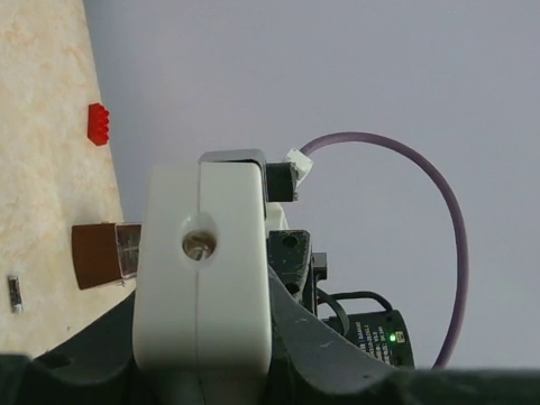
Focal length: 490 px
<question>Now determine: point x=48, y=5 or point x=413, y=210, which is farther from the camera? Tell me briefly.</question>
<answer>Farther: point x=413, y=210</answer>
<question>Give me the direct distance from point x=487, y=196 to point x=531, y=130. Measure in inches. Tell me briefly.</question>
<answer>About 4.7 in, straight-line.</answer>
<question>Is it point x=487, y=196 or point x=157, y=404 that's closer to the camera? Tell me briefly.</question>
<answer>Point x=157, y=404 is closer to the camera.</answer>
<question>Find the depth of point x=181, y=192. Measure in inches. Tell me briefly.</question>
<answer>Estimated at 3.3 in.</answer>
